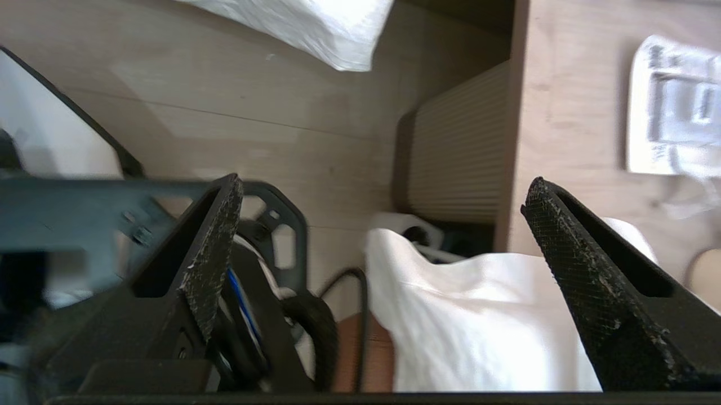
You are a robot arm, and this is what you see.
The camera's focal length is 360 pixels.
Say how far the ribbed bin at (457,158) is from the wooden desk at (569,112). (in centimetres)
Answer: 26.9 centimetres
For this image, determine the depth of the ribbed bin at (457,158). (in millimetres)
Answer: 619 millimetres
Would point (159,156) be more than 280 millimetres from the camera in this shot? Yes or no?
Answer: yes
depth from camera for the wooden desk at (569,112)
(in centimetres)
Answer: 35.3 centimetres
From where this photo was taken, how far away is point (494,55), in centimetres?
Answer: 91.0 centimetres
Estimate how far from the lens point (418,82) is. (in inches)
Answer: 33.4 inches
